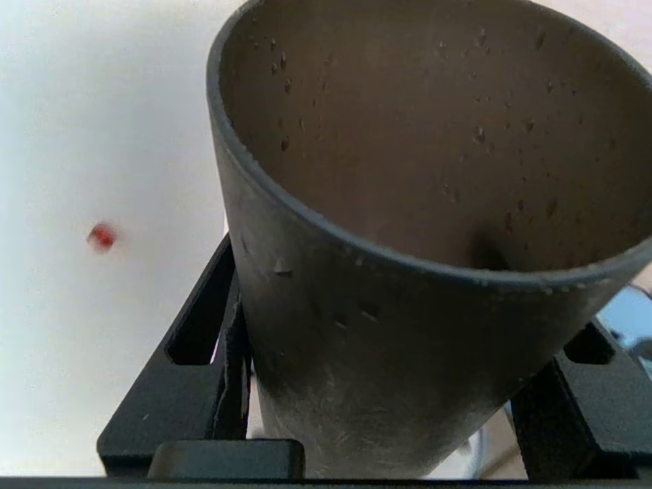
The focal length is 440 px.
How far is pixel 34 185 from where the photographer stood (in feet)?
0.404

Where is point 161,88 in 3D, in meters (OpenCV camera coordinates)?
(-0.047, -0.045, 0.129)

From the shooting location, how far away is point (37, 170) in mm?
121

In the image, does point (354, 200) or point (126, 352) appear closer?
point (354, 200)

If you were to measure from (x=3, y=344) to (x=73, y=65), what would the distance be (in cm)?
9.6

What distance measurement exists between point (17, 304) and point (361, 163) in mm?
117

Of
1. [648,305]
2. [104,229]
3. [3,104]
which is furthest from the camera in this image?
[648,305]

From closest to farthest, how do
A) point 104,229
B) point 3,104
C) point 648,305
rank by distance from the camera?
point 3,104 → point 104,229 → point 648,305

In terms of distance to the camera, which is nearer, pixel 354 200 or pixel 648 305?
pixel 354 200

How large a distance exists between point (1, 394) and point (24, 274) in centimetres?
5.7

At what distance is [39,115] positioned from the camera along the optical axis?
0.376 feet

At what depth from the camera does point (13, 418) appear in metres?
0.166

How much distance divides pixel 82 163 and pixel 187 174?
32 millimetres

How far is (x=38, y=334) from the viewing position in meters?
0.148

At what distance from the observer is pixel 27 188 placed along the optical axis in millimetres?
123

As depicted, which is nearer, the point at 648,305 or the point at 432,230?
the point at 432,230

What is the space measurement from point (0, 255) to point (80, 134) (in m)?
0.045

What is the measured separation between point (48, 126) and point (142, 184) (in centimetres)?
2.9

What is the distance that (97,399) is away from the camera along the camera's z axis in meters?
0.172

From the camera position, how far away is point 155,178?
5.48 inches

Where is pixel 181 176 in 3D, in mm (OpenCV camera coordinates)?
(-47, -22, 146)

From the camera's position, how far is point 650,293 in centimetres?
113.0

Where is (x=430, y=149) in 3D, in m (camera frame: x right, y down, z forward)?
(0.029, -0.026, 0.121)
